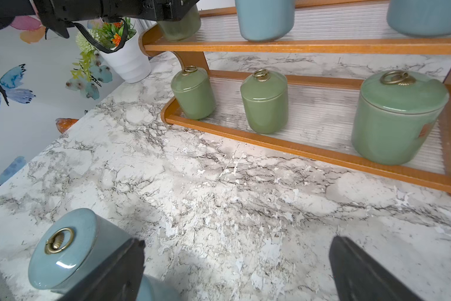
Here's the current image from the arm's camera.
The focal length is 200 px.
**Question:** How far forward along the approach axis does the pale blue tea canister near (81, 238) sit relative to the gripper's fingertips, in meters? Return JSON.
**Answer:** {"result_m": 0.086}

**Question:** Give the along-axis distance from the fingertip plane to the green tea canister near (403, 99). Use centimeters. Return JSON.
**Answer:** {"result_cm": 14.2}

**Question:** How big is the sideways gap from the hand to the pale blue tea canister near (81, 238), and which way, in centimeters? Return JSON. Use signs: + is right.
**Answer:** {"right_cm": -17.2}

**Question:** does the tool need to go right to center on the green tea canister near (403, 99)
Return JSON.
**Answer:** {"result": true}

